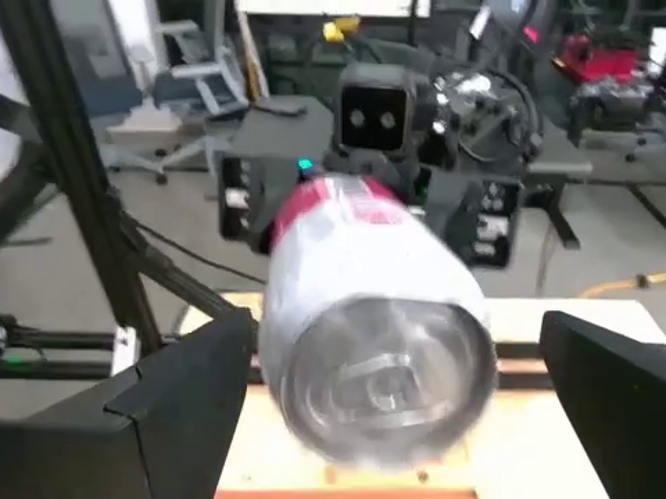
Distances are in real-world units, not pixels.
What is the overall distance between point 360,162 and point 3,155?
3182 millimetres

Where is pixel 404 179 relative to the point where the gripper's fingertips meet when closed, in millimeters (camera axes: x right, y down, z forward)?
(24, -60, 158)

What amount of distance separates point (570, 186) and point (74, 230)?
2.955m

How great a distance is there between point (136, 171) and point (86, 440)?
10.556 feet

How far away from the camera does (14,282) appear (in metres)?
2.129

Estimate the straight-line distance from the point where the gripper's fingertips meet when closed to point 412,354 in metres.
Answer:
0.007

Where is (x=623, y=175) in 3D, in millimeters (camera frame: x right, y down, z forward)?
(1981, -507, 2900)

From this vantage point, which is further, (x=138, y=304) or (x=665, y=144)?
(x=665, y=144)

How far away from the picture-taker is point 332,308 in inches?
3.98

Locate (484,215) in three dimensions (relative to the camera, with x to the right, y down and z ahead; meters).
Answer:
(0.087, -0.020, 0.251)

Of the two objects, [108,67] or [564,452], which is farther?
[108,67]

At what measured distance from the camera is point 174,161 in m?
2.966

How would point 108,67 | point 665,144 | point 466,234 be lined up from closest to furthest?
point 466,234, point 108,67, point 665,144

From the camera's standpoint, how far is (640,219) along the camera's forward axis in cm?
248.1

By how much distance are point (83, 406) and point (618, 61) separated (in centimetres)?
271.9

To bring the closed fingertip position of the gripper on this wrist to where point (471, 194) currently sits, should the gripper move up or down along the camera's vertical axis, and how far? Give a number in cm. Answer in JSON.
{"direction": "up", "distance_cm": 4.9}

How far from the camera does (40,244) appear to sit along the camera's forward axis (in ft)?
7.724

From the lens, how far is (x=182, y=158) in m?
2.972

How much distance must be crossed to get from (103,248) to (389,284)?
47.2cm

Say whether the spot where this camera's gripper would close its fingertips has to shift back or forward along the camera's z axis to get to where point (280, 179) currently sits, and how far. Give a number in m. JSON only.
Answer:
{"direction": "forward", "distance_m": 0.143}

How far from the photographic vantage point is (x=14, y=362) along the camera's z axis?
2.148 ft

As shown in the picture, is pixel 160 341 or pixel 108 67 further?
pixel 108 67

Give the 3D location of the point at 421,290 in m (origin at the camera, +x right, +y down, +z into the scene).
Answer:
(0.020, 0.009, 0.102)

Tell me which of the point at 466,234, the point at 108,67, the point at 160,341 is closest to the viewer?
the point at 466,234

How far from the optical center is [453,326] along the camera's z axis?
105 millimetres

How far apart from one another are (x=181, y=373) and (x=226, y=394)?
0.019m

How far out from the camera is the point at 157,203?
2658mm
